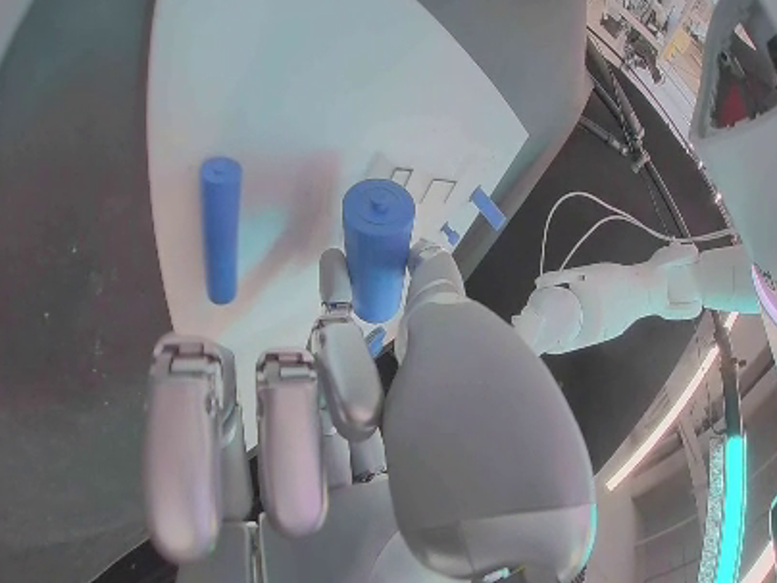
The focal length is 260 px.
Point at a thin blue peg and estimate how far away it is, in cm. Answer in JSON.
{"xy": [222, 229], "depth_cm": 7.6}
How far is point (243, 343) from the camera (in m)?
0.151
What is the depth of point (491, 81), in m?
0.152
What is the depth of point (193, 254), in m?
0.087
